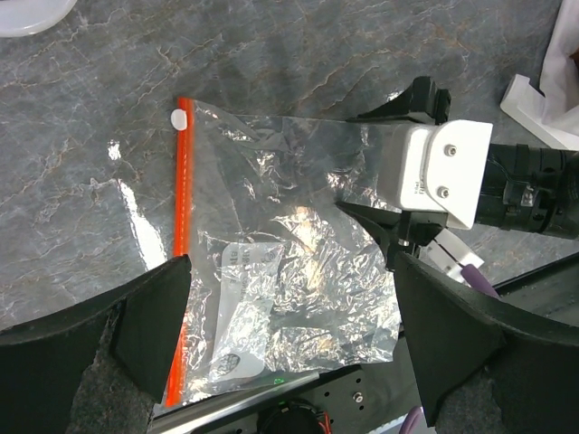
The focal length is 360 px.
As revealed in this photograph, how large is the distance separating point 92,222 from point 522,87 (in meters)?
0.431

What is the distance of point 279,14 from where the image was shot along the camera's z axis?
0.289m

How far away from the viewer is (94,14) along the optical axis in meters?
0.246

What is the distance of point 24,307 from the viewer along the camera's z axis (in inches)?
10.79

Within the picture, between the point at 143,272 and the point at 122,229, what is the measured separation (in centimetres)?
4.1

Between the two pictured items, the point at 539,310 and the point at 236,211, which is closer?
the point at 236,211

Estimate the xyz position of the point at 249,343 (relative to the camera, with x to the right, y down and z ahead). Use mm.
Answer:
(-44, 122, 346)

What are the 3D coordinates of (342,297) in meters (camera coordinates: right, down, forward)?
(0.051, 0.084, 0.378)

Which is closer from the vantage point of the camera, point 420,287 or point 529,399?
point 529,399

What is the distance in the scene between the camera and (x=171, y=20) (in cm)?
26.3

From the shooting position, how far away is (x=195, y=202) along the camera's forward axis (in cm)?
30.1

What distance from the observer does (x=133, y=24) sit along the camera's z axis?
256mm

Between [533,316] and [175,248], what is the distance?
27.0 centimetres

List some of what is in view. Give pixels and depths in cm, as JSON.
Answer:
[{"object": "zip-top bag", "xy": [280, 225], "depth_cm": 33.4}]

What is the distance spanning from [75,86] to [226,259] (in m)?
0.178

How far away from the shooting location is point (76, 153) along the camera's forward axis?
0.860ft

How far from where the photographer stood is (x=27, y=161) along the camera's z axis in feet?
0.829
